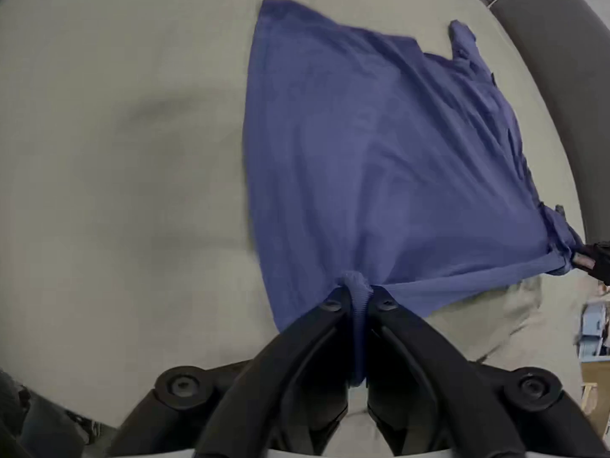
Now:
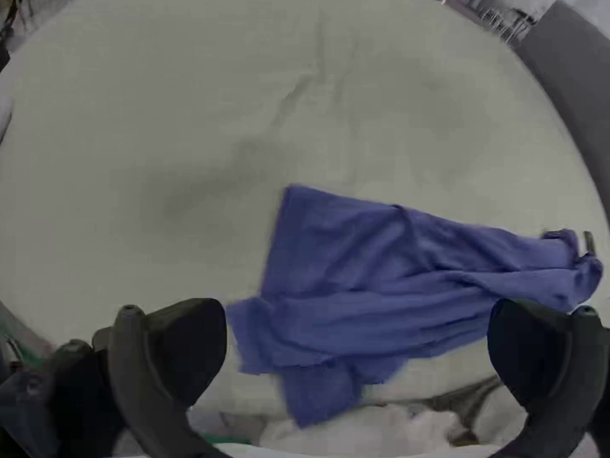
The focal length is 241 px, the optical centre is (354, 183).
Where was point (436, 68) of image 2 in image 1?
[409, 24]
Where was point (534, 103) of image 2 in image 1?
[509, 65]
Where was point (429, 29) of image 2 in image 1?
out of view
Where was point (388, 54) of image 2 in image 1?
[354, 8]
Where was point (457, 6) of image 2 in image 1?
out of view
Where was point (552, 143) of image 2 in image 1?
[526, 108]
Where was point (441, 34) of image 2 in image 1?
out of view
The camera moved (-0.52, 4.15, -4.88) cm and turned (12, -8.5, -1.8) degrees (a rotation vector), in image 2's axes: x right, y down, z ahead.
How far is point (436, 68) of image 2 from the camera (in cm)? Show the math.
Match in image 1: (409, 24)
Lens distortion: too large to triangulate
Depth ≈ 52.4 cm
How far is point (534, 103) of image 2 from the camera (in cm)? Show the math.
Match in image 1: (509, 65)
Lens distortion: too large to triangulate
Depth ≈ 85.9 cm
